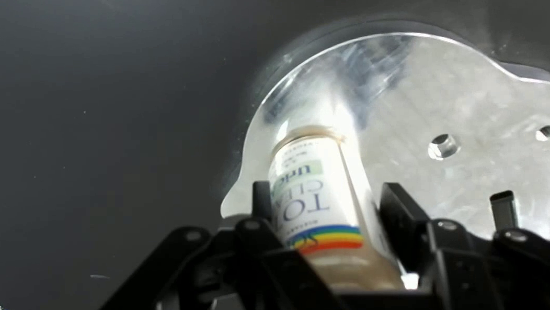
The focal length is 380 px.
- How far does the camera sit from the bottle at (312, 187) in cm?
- 15.4 cm
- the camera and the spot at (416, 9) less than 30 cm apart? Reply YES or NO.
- YES
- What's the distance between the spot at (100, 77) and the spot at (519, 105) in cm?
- 21.0 cm
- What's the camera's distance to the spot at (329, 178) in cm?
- 15.7 cm
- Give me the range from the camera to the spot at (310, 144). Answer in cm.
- 17.9 cm
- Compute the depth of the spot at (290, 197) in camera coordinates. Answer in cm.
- 15.5 cm
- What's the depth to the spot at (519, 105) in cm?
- 18.5 cm
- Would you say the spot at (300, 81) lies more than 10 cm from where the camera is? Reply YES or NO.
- YES
